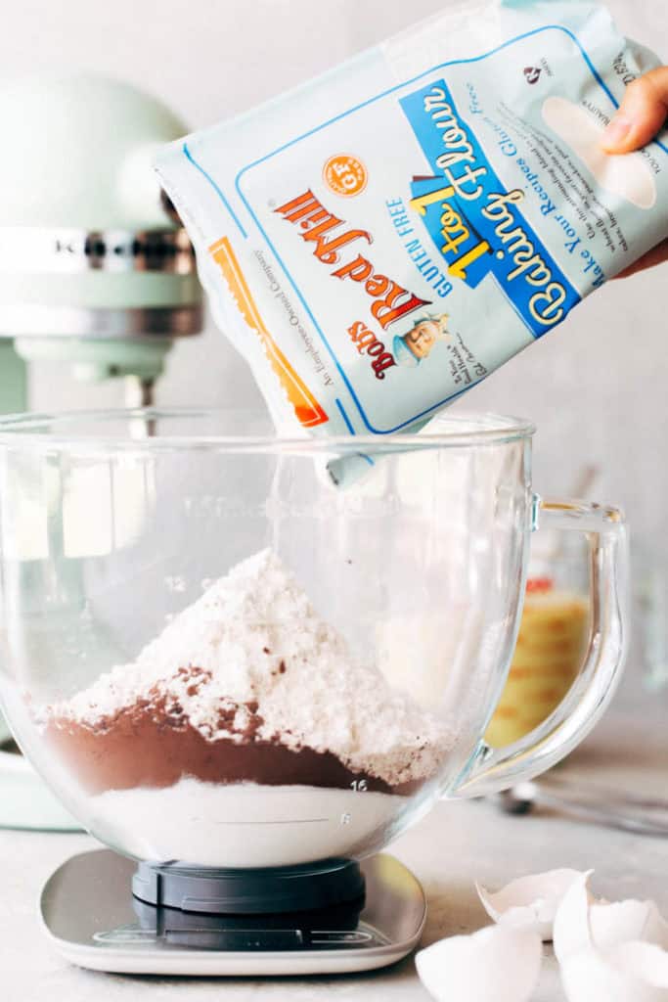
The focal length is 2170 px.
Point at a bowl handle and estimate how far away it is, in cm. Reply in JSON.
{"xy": [594, 661], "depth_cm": 95.6}
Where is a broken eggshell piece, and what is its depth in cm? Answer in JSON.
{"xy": [530, 901], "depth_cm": 96.5}
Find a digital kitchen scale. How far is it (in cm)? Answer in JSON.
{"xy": [239, 933], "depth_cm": 89.0}
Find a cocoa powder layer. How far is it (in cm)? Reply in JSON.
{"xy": [192, 753], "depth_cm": 87.4}
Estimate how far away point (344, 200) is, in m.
0.907
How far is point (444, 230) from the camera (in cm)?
90.7
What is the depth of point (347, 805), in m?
0.890
